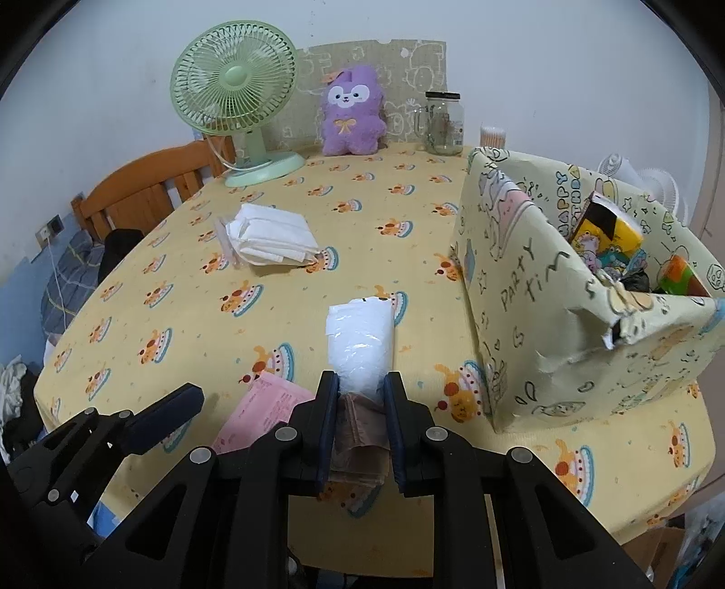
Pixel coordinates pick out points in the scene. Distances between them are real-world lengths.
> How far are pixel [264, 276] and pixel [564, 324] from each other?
22.6 centimetres
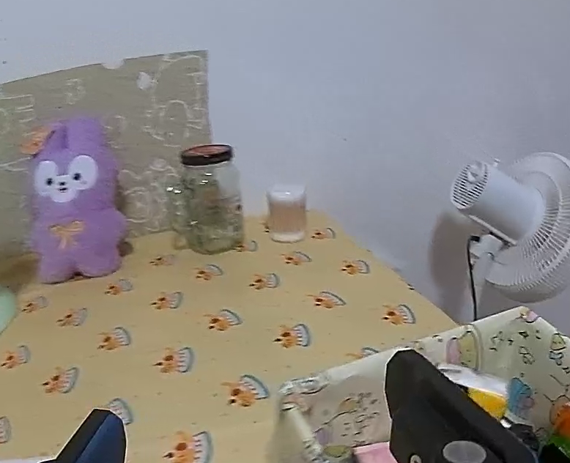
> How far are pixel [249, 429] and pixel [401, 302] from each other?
23.9 centimetres
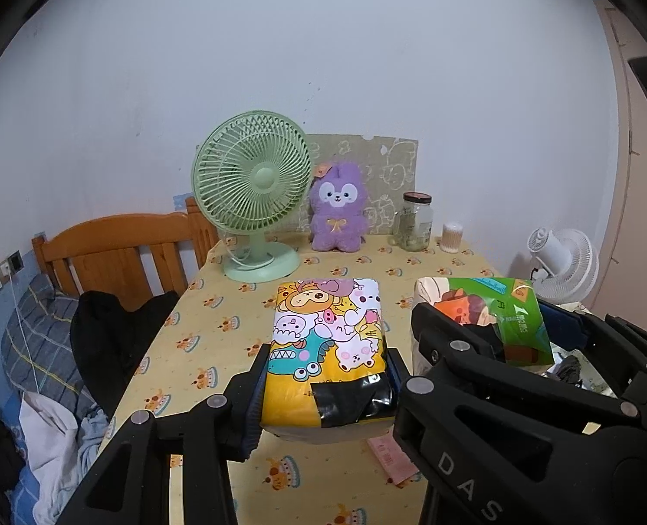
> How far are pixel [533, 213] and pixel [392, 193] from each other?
55.4 centimetres
